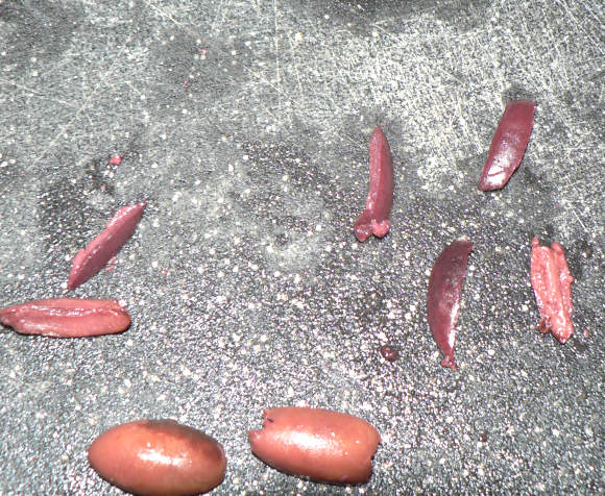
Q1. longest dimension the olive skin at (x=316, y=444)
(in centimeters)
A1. Roughly 2 centimetres.

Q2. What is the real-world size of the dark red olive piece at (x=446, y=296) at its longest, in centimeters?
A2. Somewhere around 2 centimetres.

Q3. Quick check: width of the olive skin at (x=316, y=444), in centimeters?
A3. About 1 centimetre.

